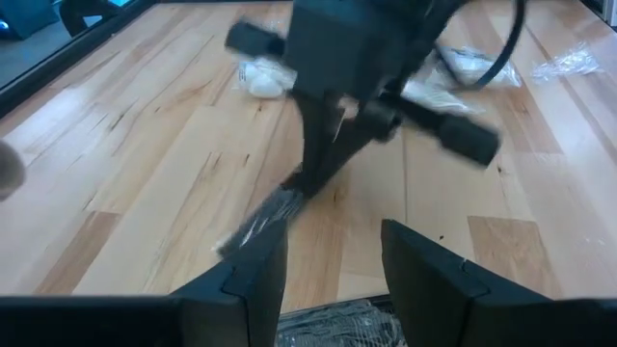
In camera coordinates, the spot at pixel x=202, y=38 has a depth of 47 cm.
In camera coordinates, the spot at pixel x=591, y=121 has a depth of 29 cm.
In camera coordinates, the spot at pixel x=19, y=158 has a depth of 31 cm.
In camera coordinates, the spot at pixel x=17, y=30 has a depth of 270 cm.
